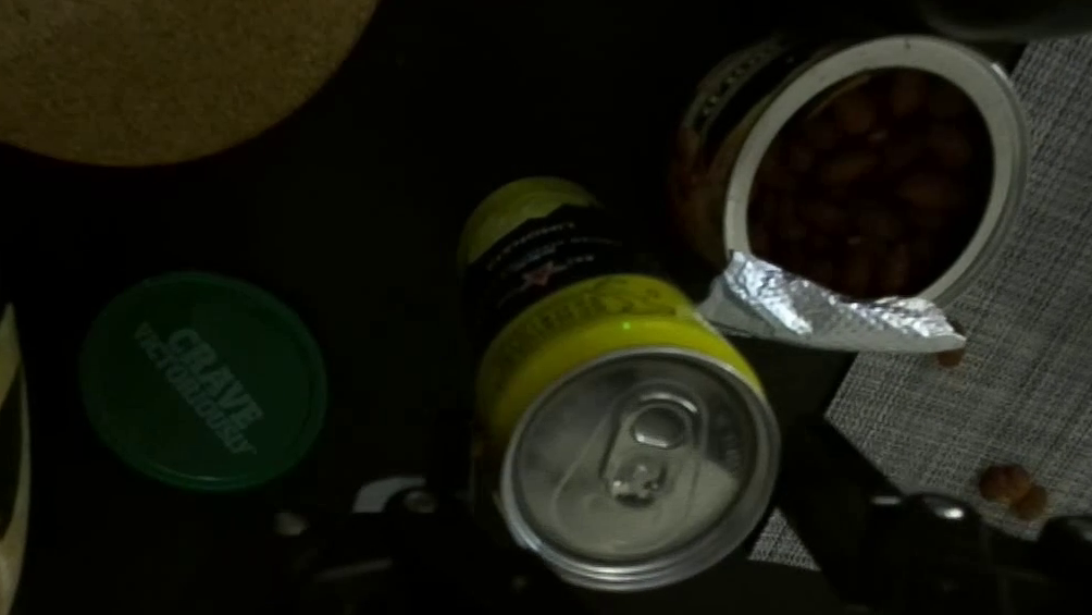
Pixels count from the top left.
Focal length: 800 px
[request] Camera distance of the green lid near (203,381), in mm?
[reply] 290
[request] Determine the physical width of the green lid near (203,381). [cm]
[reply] 8.8
